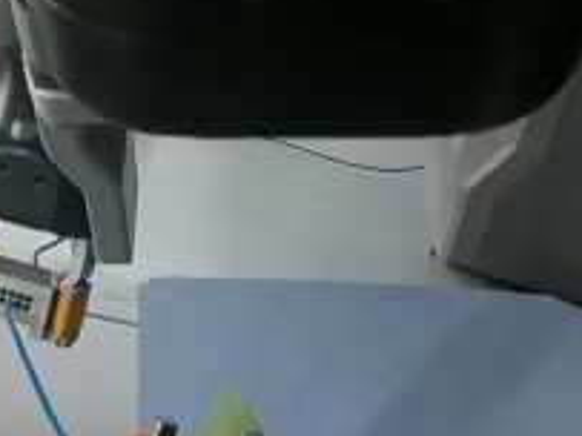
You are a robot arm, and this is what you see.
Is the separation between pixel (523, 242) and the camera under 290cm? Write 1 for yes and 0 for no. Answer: 1
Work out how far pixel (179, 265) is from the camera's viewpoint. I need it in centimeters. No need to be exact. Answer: 126cm.
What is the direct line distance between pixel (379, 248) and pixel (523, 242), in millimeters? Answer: 213mm.
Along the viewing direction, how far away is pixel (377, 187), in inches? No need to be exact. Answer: 53in.
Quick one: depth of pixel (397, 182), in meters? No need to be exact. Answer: 1.36m.
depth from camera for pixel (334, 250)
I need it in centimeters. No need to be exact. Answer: 134cm.
